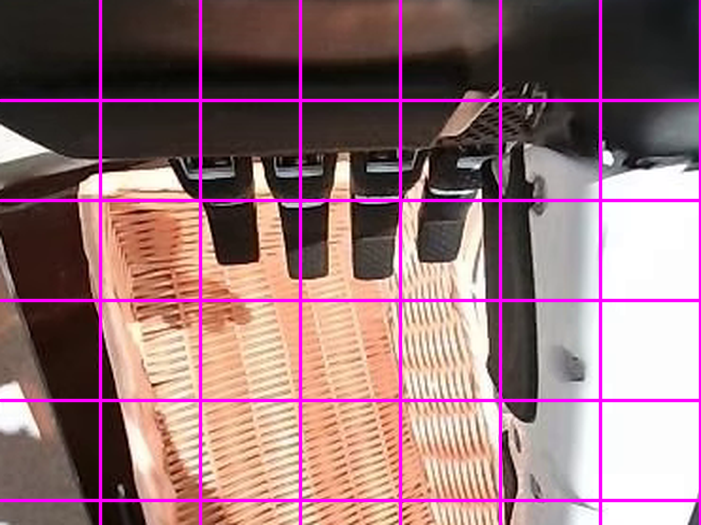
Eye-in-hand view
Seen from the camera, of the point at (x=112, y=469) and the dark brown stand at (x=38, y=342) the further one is the point at (x=112, y=469).
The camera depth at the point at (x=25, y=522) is 569 mm.
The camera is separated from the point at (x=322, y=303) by 411 mm.
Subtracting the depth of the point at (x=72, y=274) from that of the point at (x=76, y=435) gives 52 mm.
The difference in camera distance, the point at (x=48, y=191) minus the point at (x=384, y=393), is -98 mm.
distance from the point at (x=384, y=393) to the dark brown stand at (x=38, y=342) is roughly 222 mm
